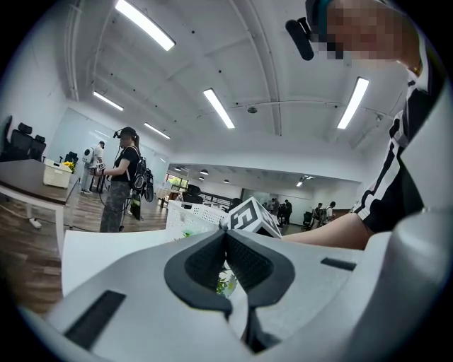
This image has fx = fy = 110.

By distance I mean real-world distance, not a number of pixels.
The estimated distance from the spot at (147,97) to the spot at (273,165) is 509 centimetres.
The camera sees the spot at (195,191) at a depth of 197 centimetres.
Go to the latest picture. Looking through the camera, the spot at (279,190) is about 511 centimetres away.
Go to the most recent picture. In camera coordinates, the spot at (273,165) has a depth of 322 centimetres.
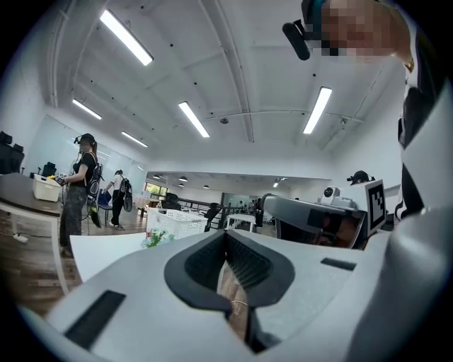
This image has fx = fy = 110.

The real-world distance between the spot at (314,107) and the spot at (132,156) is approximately 680 centimetres.
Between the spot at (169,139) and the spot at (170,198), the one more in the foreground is the spot at (170,198).
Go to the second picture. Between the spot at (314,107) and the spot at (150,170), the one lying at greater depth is the spot at (150,170).
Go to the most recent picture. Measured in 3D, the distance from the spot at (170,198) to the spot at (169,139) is 404 centimetres.
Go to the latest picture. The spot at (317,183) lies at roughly 410 centimetres from the camera.
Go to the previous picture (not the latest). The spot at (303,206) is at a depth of 485 centimetres.
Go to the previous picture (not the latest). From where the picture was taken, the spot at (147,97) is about 282 centimetres away.
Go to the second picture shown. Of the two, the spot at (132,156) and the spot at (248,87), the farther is the spot at (132,156).
